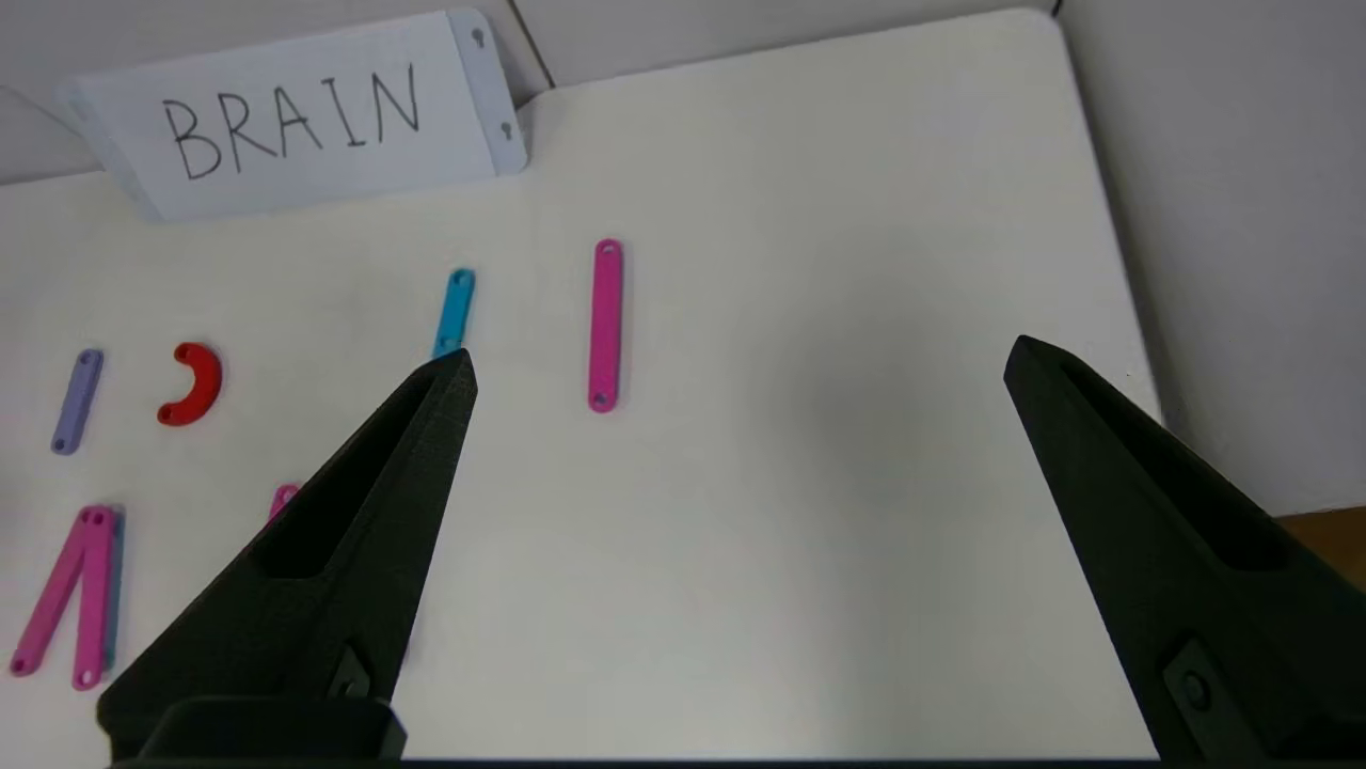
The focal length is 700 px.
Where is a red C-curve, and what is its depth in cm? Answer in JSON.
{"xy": [196, 356], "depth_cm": 55.4}
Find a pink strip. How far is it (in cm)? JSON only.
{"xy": [604, 343], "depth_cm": 49.8}
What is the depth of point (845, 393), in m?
0.474
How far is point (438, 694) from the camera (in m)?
0.464
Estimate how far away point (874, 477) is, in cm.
45.6
